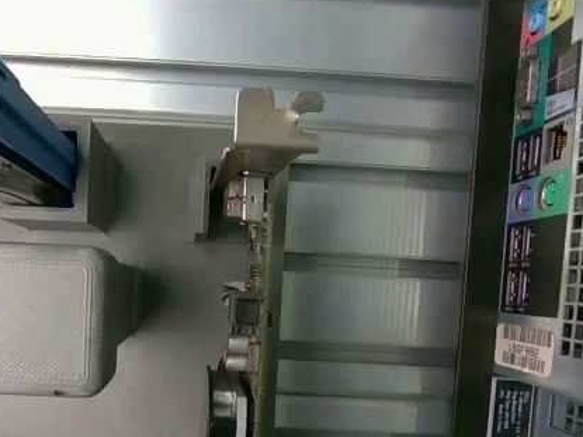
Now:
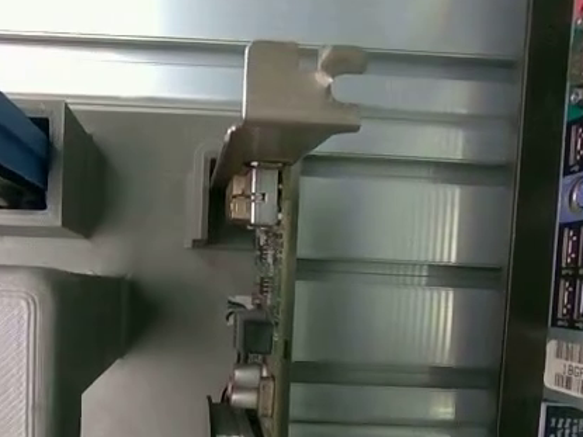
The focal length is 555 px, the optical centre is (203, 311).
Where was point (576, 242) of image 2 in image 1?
[520, 240]
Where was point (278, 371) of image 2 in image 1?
[264, 338]
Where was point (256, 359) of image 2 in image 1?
[246, 331]
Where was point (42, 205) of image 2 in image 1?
[70, 204]
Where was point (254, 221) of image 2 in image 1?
[245, 218]
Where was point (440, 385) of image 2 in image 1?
[407, 363]
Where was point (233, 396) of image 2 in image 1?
[228, 361]
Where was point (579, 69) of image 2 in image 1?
[523, 93]
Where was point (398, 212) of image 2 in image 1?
[372, 213]
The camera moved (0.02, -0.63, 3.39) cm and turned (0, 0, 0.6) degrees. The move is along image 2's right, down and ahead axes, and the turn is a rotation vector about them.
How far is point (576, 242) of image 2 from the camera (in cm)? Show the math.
Match in image 1: (520, 240)
Lens distortion: small
With the camera's turn undone = (520, 240) rotated by (0, 0, -0.6) degrees = (519, 237)
Disparity in x = 519 - 576 = -57 px
Pixels from centre = 519 - 203 = 316 px
Depth = (focal length * move right - pixels from centre * move ahead) / disparity = (555 * 0.02 - 316 * 3.39) / (-57) = (11.1 - 1071.24) / (-57) = -1060.14 / (-57) = 18.6 cm
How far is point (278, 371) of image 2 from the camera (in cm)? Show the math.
Match in image 1: (264, 338)
Lens distortion: small
With the camera's turn undone = (264, 338) rotated by (0, 0, -0.6) degrees = (264, 337)
Disparity in y = 337 - 371 = -34 px
Pixels from centre = 337 - 311 = 26 px
Depth = (focal length * move down - pixels from centre * move ahead) / disparity = (555 * (-0.63) - 26 * 3.39) / (-34) = (-349.65 - 88.14) / (-34) = -437.79 / (-34) = 12.9 cm
